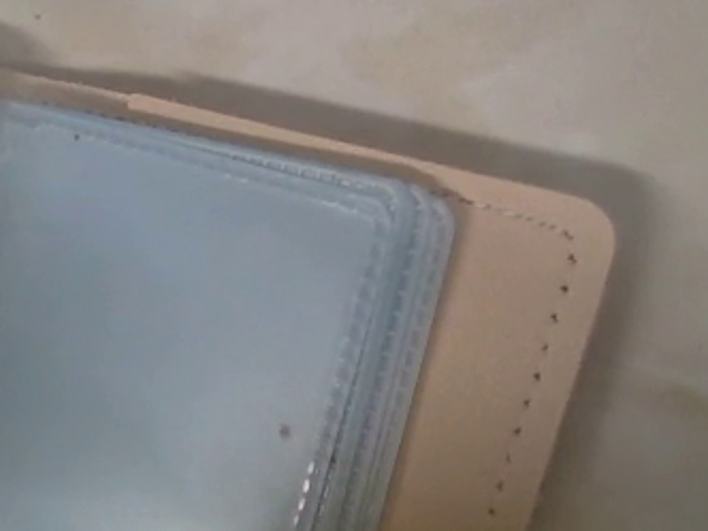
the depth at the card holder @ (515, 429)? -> 0.090 meters.
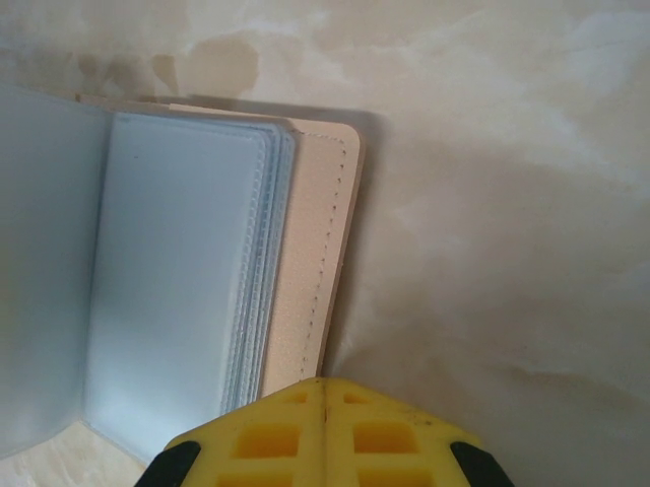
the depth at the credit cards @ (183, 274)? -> 0.099 meters.
